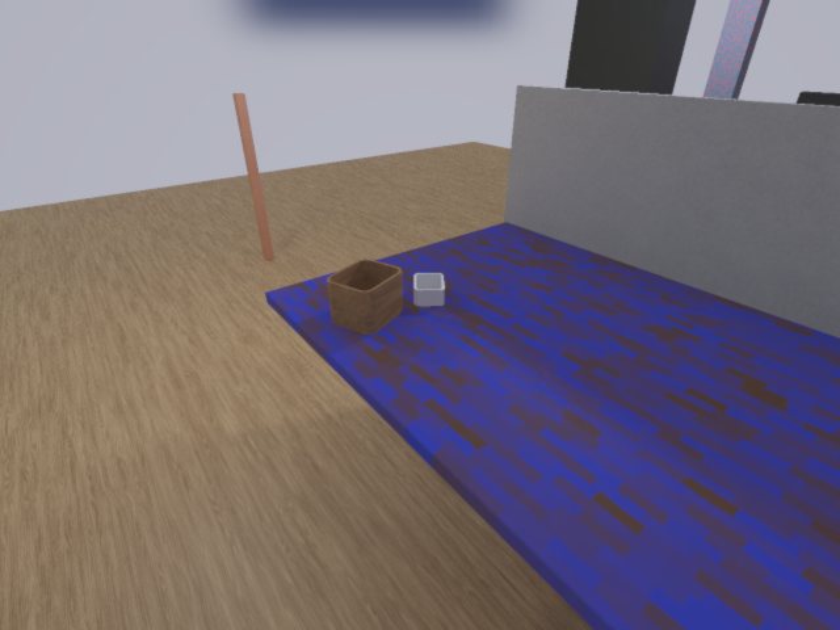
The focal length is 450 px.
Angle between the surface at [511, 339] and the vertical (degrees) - 90°
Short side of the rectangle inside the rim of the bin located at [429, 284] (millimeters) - 59 millimetres
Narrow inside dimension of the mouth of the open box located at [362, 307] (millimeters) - 103 millimetres
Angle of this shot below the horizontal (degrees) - 30°
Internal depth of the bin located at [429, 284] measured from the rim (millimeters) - 35 millimetres
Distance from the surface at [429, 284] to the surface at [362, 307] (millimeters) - 248 millimetres
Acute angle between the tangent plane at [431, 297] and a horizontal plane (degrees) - 88°
